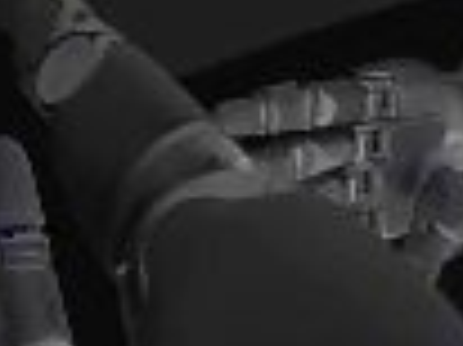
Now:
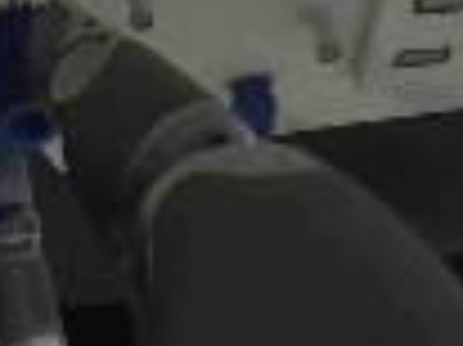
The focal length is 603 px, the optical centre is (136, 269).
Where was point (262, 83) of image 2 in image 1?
out of view
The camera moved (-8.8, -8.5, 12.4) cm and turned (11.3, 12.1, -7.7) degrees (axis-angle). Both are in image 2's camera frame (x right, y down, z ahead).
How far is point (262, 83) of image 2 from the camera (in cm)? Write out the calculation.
Match in image 1: out of view, so can't triangulate
Depth by eye ≈ 25.8 cm
